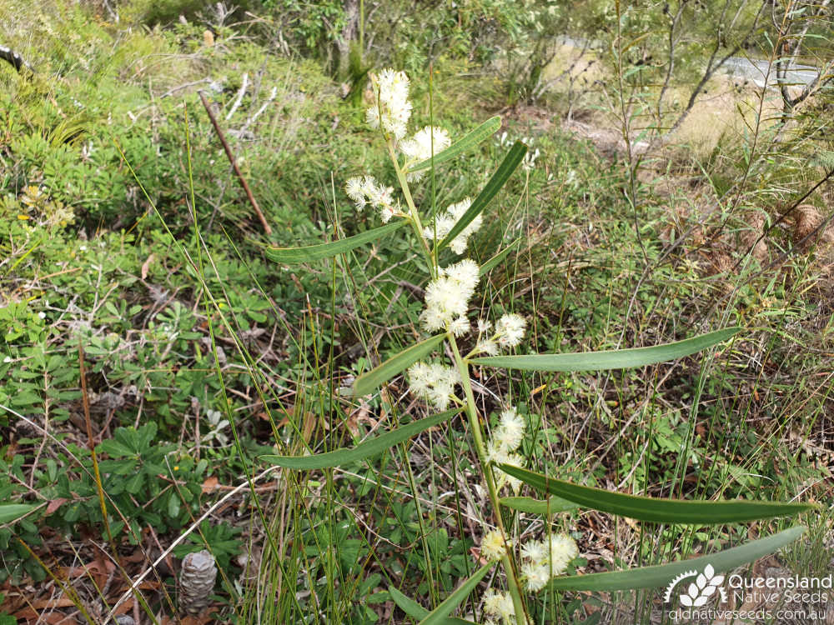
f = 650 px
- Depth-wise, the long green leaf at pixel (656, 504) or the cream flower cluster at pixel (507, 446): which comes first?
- the long green leaf
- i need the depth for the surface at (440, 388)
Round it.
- 31 cm
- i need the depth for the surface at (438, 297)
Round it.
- 30 cm
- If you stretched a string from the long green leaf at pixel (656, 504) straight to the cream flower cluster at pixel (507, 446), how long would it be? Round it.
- 8 cm
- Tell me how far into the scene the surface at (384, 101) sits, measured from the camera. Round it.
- 33 cm
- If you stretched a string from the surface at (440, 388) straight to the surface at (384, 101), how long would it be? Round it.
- 14 cm
